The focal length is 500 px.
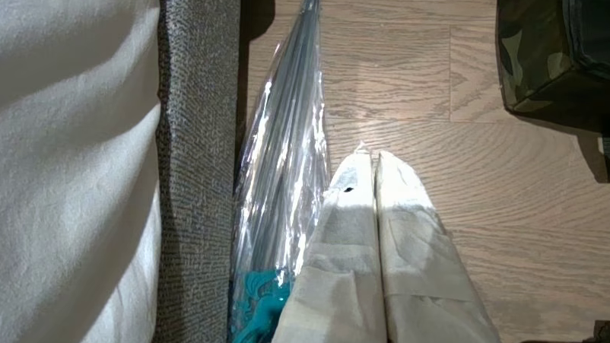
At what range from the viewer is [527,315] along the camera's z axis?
59.4 cm

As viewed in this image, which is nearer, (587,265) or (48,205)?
(48,205)

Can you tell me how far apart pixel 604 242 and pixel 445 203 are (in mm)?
205

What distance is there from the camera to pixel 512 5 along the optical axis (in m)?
0.598

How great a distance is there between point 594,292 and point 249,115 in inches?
19.28

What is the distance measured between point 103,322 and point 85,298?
0.025 metres

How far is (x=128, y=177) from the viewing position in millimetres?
260

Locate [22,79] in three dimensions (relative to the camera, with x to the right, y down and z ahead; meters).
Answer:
(-0.102, -0.033, 0.182)

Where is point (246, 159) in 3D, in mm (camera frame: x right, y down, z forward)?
(-72, -14, 602)

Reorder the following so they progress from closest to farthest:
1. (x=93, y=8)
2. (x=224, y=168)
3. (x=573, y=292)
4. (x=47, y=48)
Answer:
(x=47, y=48)
(x=93, y=8)
(x=224, y=168)
(x=573, y=292)

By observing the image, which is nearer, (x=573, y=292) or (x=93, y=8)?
(x=93, y=8)

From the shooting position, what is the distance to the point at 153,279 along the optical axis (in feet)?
0.929

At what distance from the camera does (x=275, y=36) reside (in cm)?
66.4

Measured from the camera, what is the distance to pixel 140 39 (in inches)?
11.09

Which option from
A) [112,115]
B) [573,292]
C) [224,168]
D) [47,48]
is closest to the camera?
[47,48]

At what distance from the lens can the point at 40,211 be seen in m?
0.191

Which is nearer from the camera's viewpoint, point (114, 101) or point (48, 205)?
point (48, 205)

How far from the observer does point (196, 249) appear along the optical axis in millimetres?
380

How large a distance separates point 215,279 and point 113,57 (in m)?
0.246

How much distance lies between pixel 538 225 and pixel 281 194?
32.8 cm

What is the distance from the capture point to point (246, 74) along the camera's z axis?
66.2cm

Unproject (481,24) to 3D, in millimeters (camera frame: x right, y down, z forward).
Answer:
(232, -194, 653)

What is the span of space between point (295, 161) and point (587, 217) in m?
0.376
